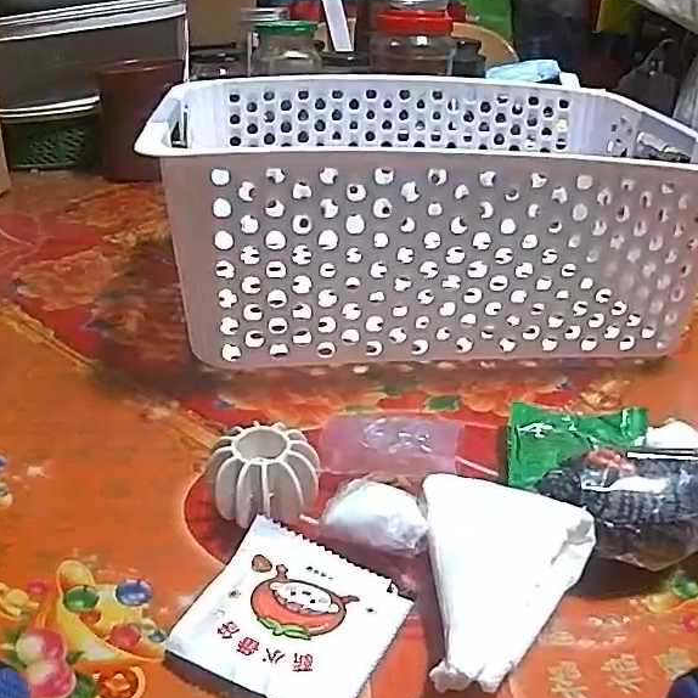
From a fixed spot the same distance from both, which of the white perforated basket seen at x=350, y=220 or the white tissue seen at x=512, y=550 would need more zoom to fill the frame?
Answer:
the white tissue
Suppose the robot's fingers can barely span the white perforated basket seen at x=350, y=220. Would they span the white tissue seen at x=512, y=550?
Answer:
yes
